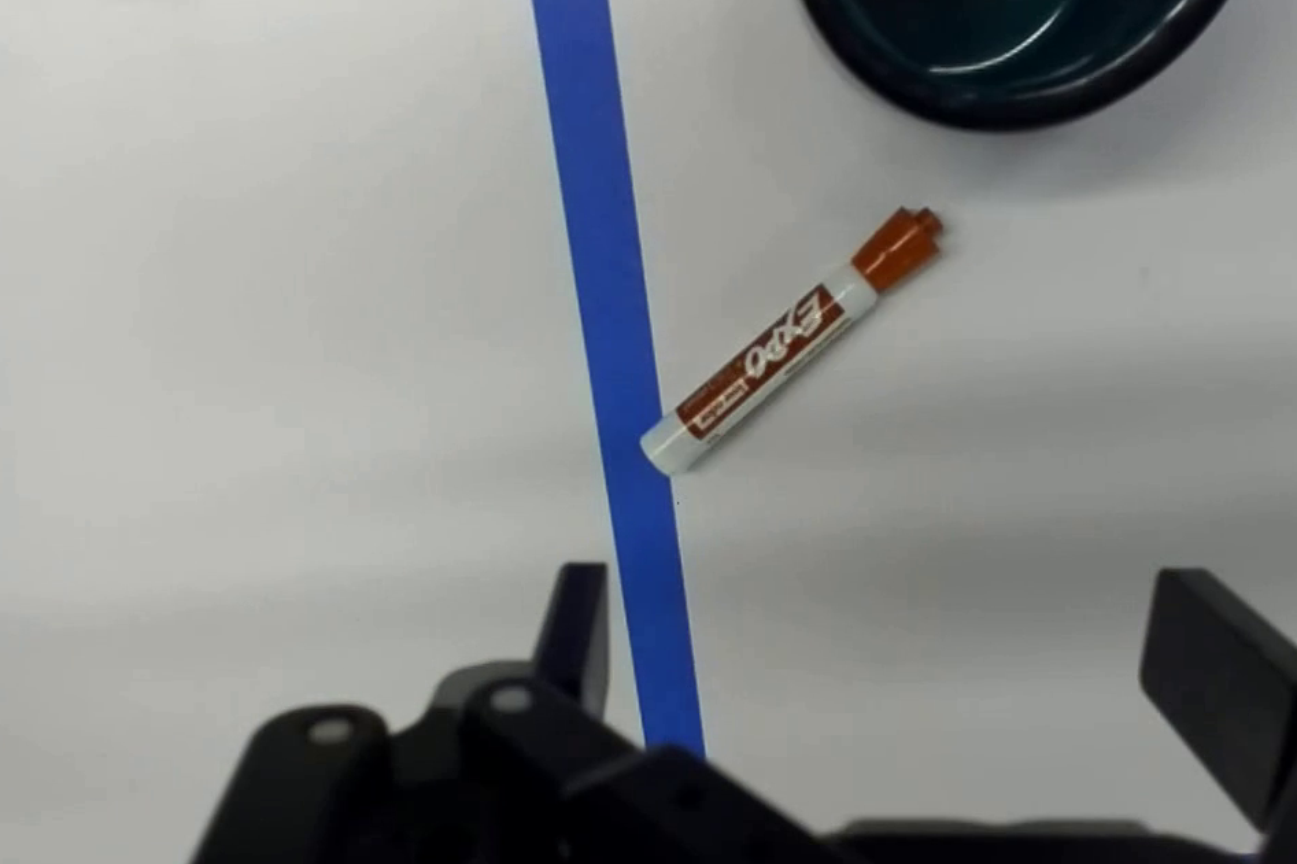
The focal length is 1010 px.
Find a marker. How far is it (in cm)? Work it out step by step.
Location: (900, 247)
Opposite edges: (654, 464), (935, 216)
Size in the image = √((935 − 654)² + (464 − 216)²) = 375 px
Real size ≈ 12.4 cm
Depth = focal length × real size / size in the image = 1010 × 12.4 / 375 = 33.4 cm
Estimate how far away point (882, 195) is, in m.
0.323
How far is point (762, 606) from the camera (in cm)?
37.8
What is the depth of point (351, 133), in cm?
32.9
